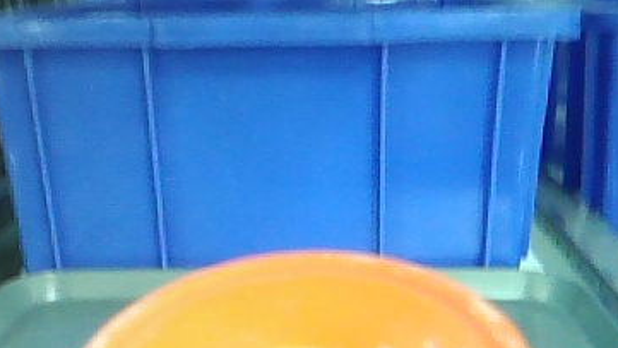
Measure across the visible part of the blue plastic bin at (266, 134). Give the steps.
Real span ~ 31.5 cm
Opposite edges: (1, 137), (539, 131)
Span in the image = sqrt((539 - 1)**2 + (137 - 131)**2) = 538 px
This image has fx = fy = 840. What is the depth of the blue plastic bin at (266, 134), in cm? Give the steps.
Distance = focal length * real span / span in the image = 840 * 31.5 / 538 = 49.2 cm
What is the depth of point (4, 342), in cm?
47.5
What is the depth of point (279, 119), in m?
0.495
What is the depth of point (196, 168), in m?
0.507
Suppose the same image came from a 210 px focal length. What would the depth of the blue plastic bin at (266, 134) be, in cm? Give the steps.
Distance = focal length * real span / span in the image = 210 * 31.5 / 538 = 12.3 cm
